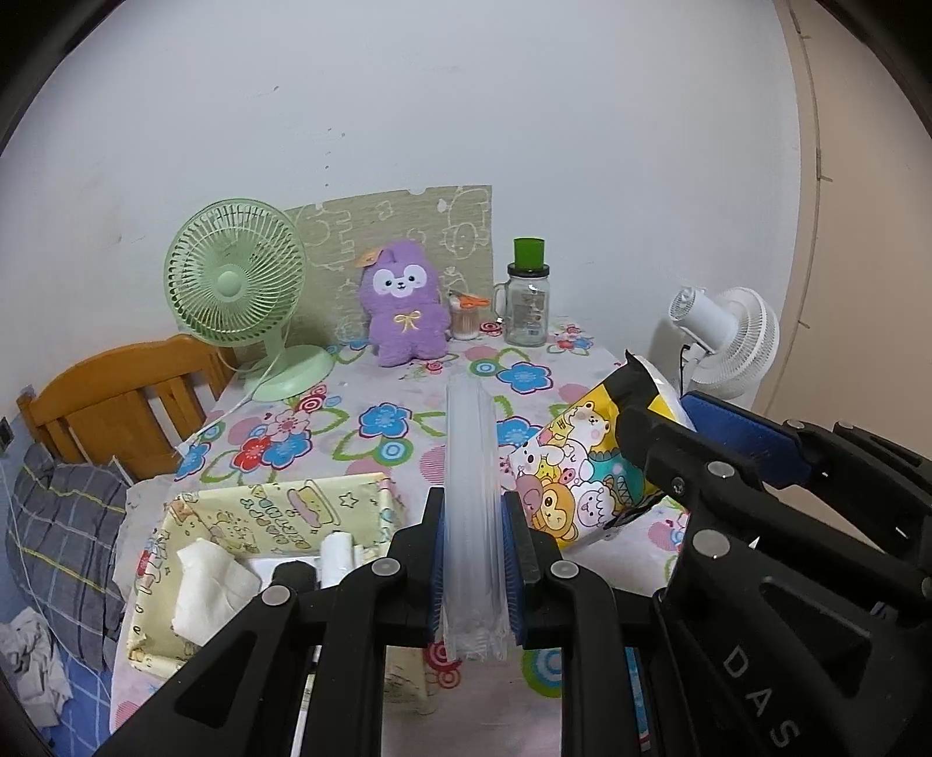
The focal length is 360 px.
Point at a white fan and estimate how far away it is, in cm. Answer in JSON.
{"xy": [733, 329], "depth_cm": 64.3}
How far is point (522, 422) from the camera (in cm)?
45.2
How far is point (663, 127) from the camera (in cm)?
54.2
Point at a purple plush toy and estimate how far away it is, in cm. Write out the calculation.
Position in the image: (399, 295)
Edge pixels: (366, 312), (438, 294)
Apparent size = √((438 − 366)² + (312 − 294)²) = 74 px
Physical size ≈ 12.6 cm
Depth = focal length × physical size / apparent size = 360 × 12.6 / 74 = 61.3 cm
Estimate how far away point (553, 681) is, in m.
0.198
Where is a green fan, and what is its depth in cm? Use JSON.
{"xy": [234, 264], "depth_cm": 36.0}
